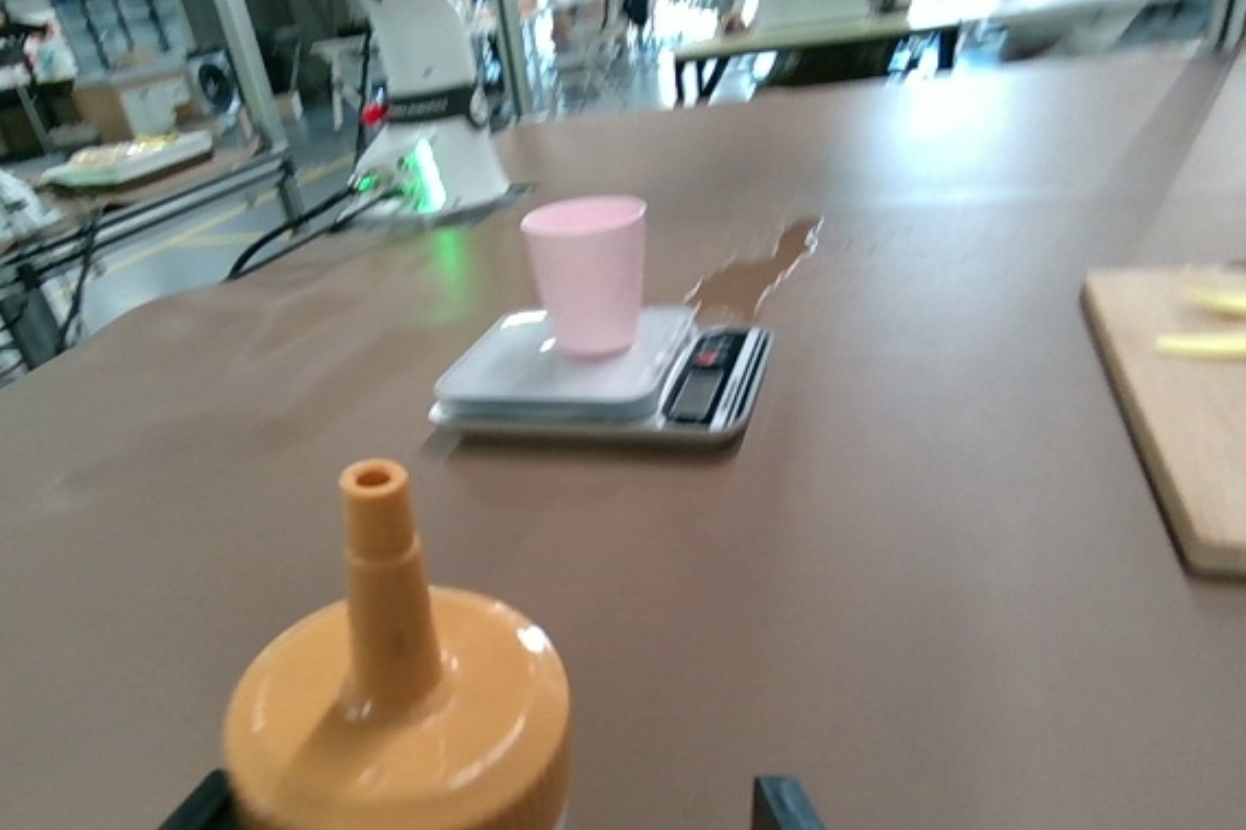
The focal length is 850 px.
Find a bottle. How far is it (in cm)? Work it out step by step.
Location: (409, 765)
Edges: (224, 731), (569, 731)
Apparent size = 569 − 224 = 345 px
Real size ≈ 4.4 cm
Depth = focal length × real size ÷ apparent size = 850 × 4.4 ÷ 345 = 10.8 cm
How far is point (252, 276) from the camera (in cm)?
97.4
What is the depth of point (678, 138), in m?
1.301
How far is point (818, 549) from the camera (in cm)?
40.3
